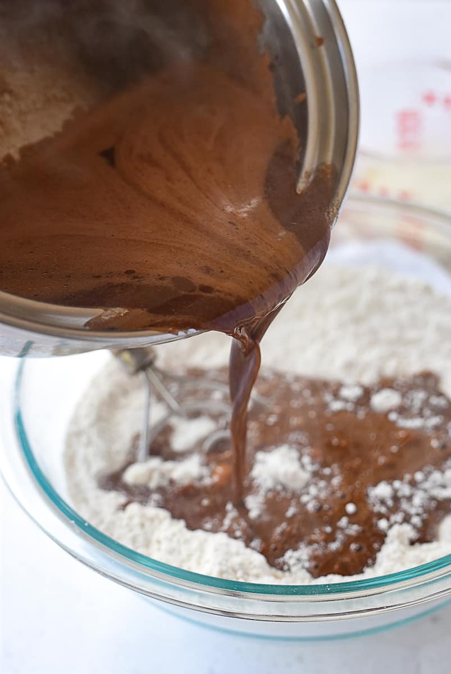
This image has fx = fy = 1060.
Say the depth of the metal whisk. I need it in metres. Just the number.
0.576
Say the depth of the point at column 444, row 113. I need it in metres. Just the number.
0.704
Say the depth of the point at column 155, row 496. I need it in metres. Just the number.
0.535
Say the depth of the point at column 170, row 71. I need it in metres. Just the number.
0.477
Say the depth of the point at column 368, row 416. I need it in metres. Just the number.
0.566
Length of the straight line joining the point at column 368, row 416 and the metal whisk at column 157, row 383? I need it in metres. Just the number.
0.115
